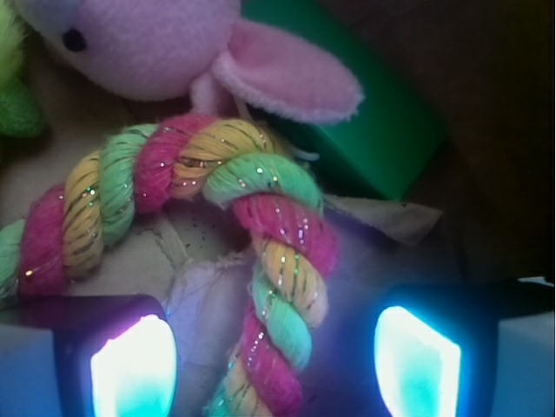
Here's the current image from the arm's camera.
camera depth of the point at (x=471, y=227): 7.5 centimetres.
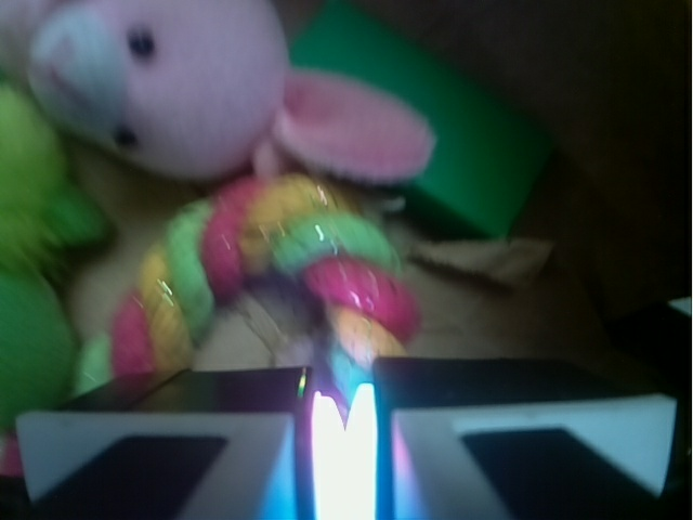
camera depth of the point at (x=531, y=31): 7.4 centimetres.
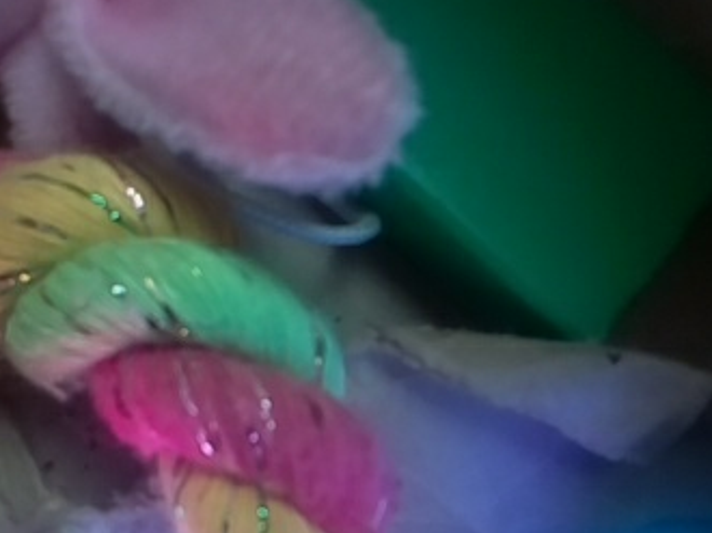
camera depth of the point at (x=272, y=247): 6.2 centimetres.
